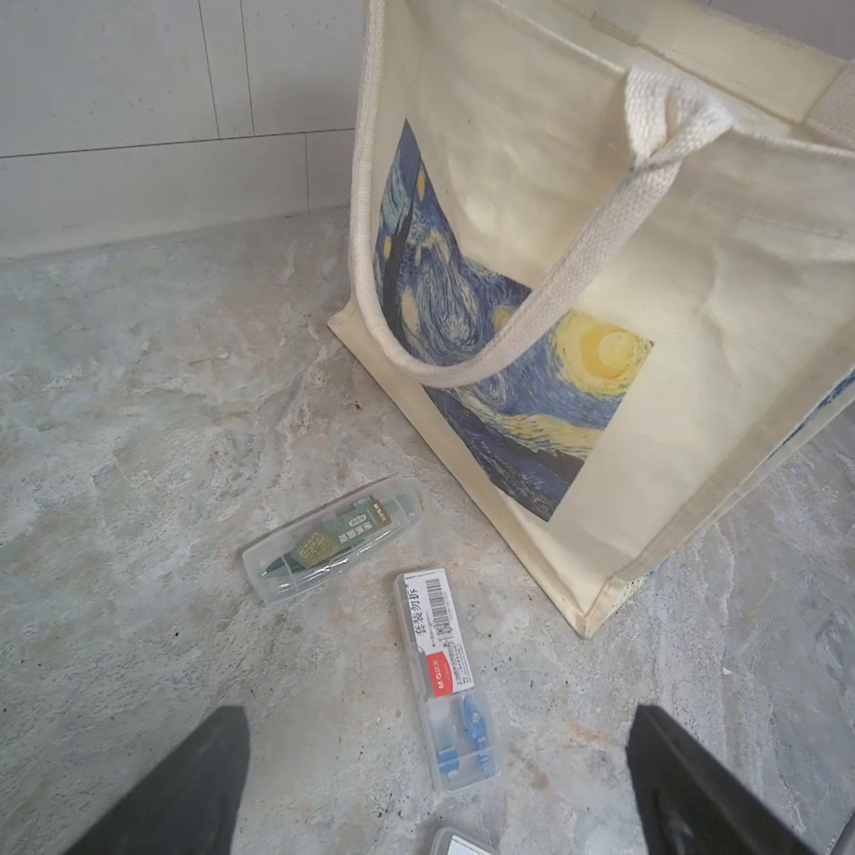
Increasing the gripper's distance from the handle requires a lateral move to the left.
Looking at the gripper, you'd find the canvas bag @ <672, 218> off to the right in this shot.
The vertical direction in the image that takes the gripper toward the canvas bag @ <672, 218> is up.
